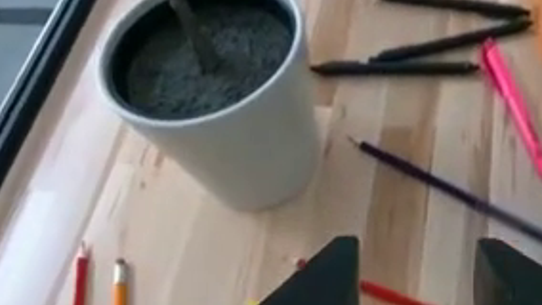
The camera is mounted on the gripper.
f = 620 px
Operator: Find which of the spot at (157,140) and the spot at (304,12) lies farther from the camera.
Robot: The spot at (304,12)
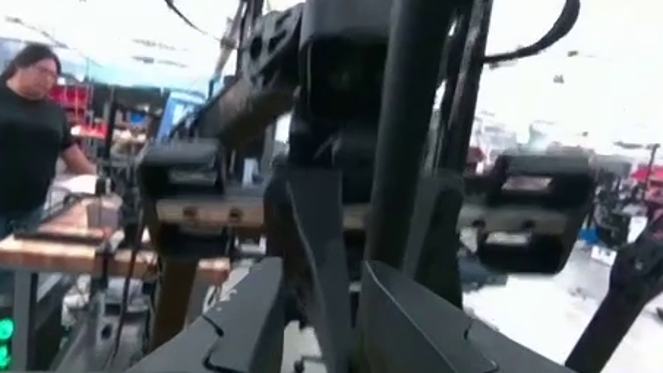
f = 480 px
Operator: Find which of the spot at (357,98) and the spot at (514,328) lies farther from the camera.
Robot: The spot at (514,328)
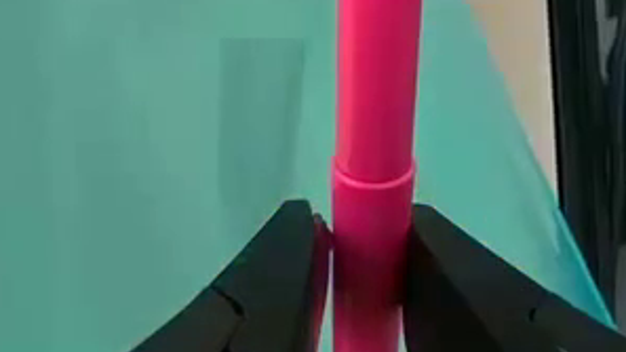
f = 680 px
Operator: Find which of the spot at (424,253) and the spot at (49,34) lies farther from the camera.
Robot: The spot at (49,34)
